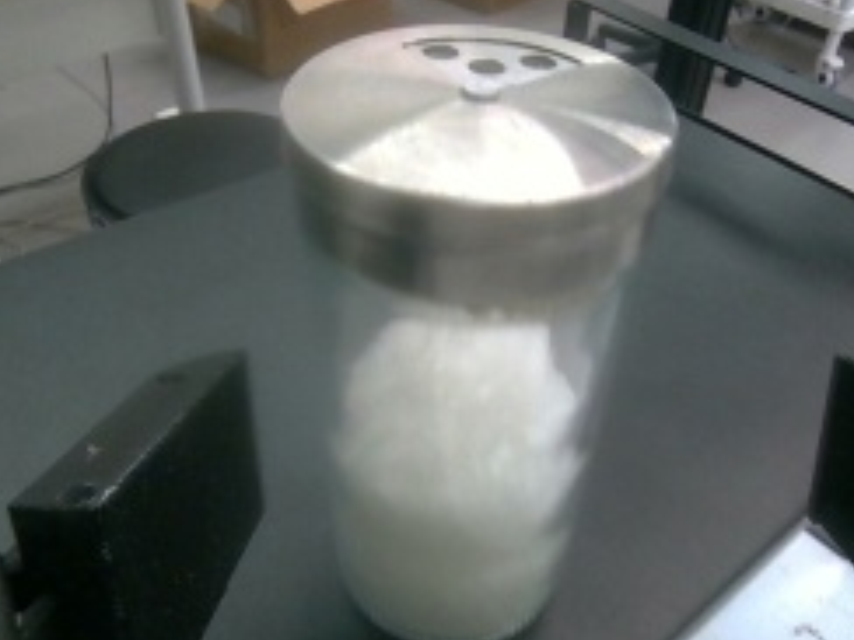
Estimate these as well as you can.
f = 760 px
Query: Set the gripper width for the steel perforated lid: how wide is it, in cm?
Result: roughly 4cm
